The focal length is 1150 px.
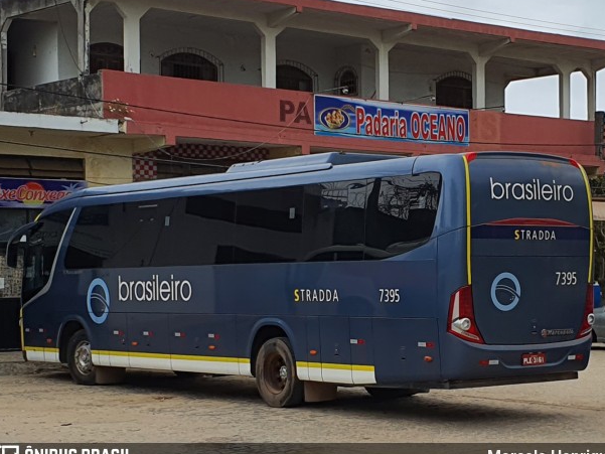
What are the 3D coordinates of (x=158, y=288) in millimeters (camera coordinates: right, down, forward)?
(-2205, 940, 17541)

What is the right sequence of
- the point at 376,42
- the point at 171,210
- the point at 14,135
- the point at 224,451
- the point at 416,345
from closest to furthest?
the point at 224,451
the point at 416,345
the point at 171,210
the point at 14,135
the point at 376,42

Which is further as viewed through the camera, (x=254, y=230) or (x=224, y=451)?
(x=254, y=230)

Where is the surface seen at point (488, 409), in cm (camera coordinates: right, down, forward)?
(249, 244, 1533)

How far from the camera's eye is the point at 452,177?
44.2ft

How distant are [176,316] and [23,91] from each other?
11.8 meters

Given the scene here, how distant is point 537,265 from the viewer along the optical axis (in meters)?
13.9

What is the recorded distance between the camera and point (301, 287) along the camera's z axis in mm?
15223

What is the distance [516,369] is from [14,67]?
1904cm

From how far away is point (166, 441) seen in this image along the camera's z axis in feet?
40.1

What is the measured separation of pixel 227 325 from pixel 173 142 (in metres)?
9.83

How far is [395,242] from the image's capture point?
1395 cm

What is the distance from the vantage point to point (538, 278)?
13.9 metres

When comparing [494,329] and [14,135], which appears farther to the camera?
[14,135]

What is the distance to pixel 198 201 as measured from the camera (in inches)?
669

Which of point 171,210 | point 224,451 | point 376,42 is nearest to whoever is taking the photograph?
point 224,451

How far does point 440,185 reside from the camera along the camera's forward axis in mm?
13550

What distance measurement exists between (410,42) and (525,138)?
171 inches

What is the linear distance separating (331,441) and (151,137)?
47.5 ft

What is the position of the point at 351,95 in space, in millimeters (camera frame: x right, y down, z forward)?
(1383, -3698, 32146)

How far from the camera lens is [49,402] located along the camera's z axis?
651 inches

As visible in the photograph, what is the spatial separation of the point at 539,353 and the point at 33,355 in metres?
10.1

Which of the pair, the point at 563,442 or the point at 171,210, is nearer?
the point at 563,442
